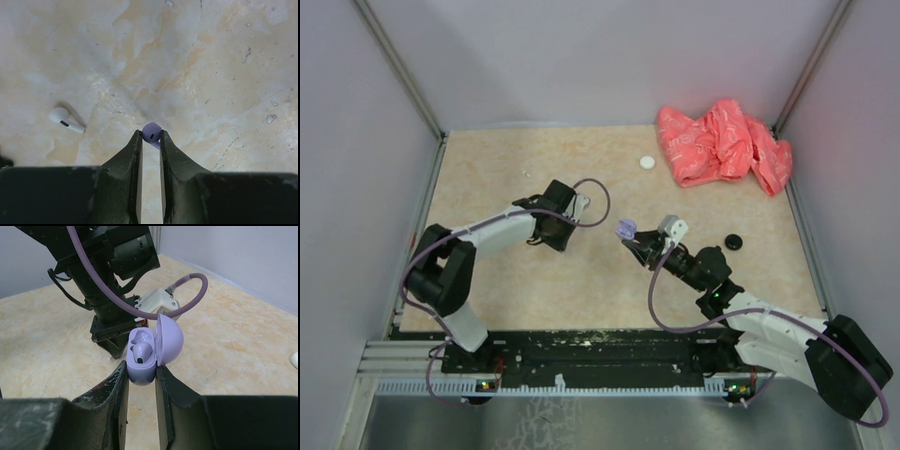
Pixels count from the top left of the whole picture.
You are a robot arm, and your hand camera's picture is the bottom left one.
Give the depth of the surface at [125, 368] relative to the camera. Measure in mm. 126 millimeters
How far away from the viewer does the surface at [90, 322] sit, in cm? 48.5 centimeters
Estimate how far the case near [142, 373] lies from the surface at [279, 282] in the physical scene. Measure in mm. 596 millimeters
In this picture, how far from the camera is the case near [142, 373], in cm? 11.8 centimeters
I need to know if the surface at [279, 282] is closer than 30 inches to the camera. Yes
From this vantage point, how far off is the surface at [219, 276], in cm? 67.7 centimeters
